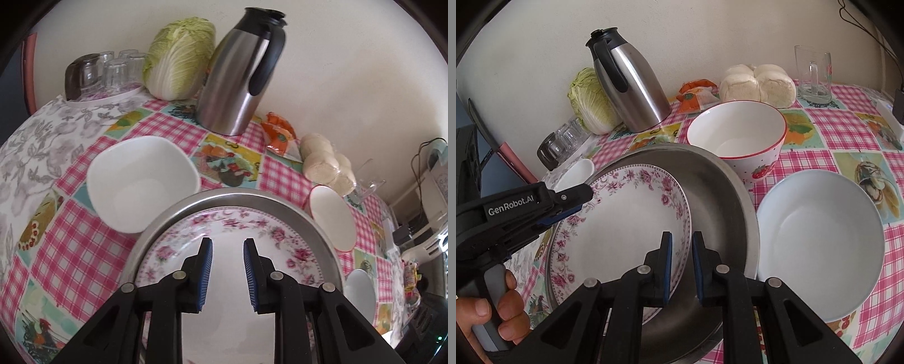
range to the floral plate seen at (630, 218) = 18.2 centimeters
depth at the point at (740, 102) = 19.3 centimeters
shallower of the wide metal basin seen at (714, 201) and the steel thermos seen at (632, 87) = the wide metal basin
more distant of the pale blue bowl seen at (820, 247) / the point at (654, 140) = the point at (654, 140)
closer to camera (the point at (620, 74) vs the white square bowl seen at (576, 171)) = the point at (620, 74)
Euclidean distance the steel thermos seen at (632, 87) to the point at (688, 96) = 12.3 centimeters
